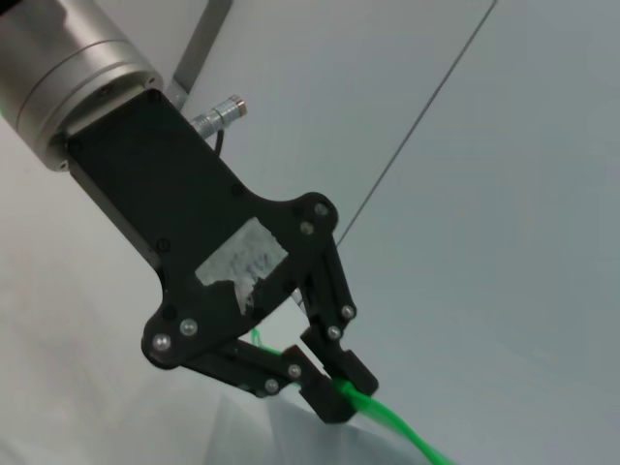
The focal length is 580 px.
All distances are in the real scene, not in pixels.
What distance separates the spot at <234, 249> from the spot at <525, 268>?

40.0 cm

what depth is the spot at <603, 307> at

44.0 cm

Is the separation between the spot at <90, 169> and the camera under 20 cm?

Yes

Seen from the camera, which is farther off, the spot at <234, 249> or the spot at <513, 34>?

The spot at <513, 34>

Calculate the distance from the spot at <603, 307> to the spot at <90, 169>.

41.1 cm

